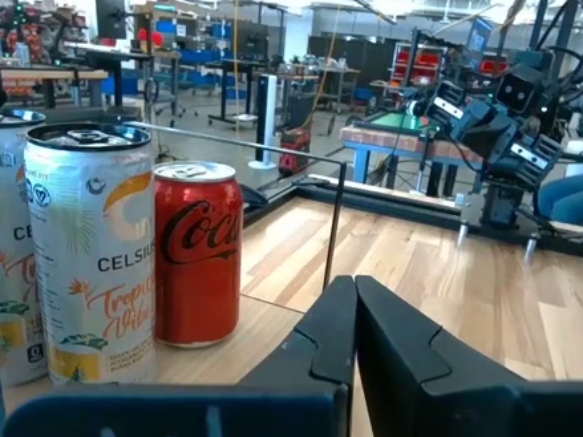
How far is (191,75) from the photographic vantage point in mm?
5135

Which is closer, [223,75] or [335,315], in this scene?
[335,315]

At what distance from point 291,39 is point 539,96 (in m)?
4.52

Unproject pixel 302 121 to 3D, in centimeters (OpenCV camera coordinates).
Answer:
(12.3, -105.1, 468.4)

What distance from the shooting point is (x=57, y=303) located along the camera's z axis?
217 millimetres

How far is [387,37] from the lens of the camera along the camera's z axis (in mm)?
4326

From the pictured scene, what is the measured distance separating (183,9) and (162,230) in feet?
17.02

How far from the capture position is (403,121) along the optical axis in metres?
1.98

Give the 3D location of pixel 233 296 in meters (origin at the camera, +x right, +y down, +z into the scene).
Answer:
(-0.041, 0.056, 0.312)

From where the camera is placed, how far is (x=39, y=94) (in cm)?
358.9

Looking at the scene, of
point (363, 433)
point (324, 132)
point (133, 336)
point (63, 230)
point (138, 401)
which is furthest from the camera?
point (324, 132)

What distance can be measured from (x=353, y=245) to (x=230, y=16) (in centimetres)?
474.3

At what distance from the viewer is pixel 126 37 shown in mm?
4495

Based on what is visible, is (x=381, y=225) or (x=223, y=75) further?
(x=223, y=75)

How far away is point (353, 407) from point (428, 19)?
4.55 meters

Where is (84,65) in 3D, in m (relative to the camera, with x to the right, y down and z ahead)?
(-1.717, -1.271, 3.671)

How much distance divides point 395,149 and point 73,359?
1675 millimetres

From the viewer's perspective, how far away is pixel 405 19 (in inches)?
166.56

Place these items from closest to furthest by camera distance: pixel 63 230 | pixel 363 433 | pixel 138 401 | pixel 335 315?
pixel 138 401 < pixel 335 315 < pixel 63 230 < pixel 363 433

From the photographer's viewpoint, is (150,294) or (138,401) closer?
(138,401)

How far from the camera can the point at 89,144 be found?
200mm

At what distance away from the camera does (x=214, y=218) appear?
10.85 inches

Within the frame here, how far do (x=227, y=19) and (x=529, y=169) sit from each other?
479.5 centimetres
